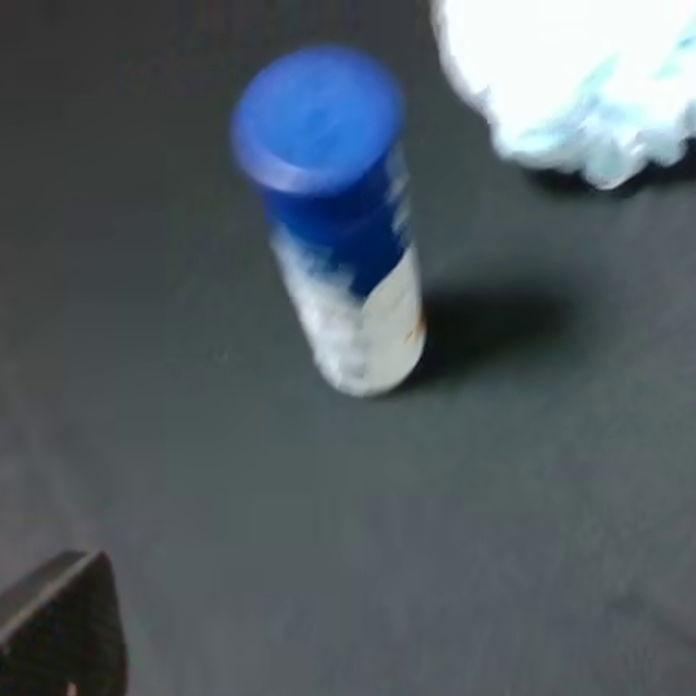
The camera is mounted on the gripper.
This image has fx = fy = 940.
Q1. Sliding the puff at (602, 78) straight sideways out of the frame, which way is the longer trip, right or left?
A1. Left.

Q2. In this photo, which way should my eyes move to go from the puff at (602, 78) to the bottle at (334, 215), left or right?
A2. Left.

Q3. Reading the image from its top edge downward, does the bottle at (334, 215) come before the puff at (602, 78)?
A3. No.

